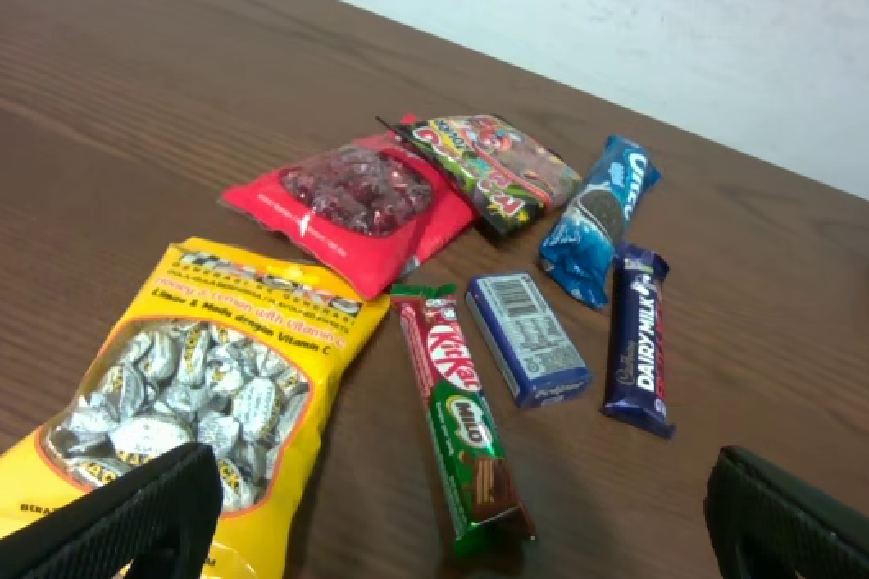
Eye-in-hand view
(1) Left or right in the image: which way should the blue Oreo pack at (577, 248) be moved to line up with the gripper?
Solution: left
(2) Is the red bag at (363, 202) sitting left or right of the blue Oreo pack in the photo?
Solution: left
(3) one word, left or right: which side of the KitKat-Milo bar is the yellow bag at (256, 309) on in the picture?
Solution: left
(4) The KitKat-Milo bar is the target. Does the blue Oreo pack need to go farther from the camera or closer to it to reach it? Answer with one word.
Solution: closer
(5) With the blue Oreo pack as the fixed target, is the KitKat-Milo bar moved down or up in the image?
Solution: up
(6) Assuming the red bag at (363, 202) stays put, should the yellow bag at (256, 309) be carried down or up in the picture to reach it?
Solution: up
